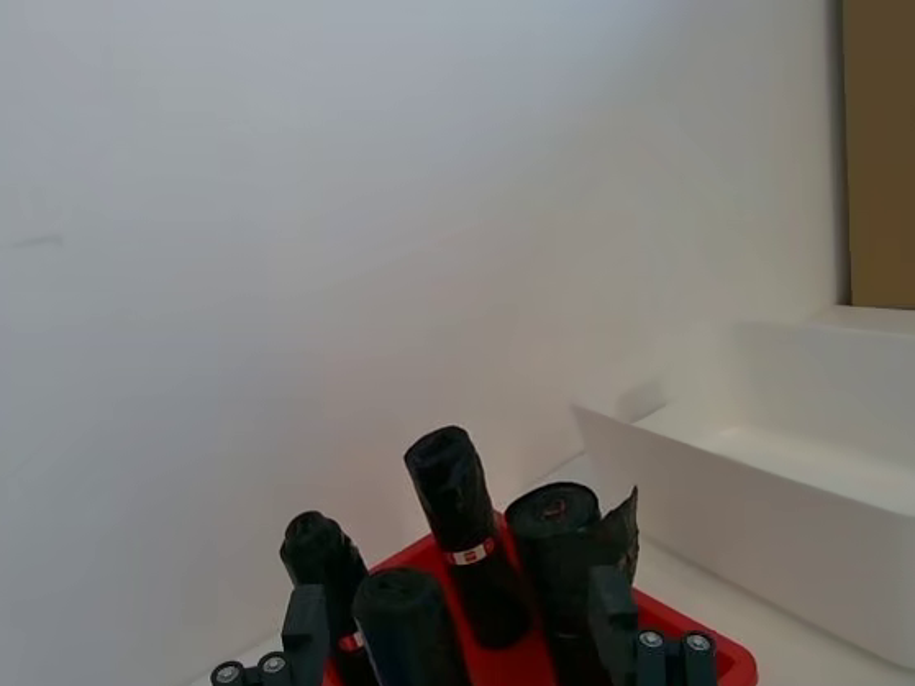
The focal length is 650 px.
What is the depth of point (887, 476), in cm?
49.9
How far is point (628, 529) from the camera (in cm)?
30.7
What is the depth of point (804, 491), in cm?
34.8
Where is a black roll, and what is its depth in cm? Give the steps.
Location: (445, 466)
Edge pixels: (441, 549), (496, 528)
Span in the image = √((496 − 441)² + (549 − 528)²) = 59 px
Actual span ≈ 3.9 cm
Depth = focal length × actual span / span in the image = 650 × 3.9 / 59 = 43.0 cm
